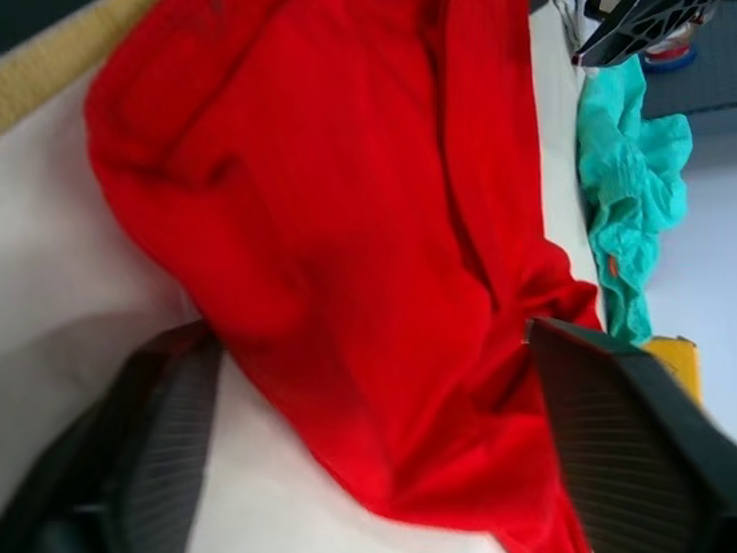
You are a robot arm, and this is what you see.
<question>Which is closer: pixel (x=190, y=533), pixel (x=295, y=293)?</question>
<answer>Pixel (x=190, y=533).</answer>
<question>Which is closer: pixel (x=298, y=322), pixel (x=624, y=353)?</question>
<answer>Pixel (x=624, y=353).</answer>
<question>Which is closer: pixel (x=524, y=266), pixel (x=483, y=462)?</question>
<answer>Pixel (x=483, y=462).</answer>
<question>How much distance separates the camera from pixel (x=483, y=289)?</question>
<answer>181 millimeters.</answer>
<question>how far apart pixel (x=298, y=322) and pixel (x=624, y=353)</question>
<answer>56 millimeters.</answer>
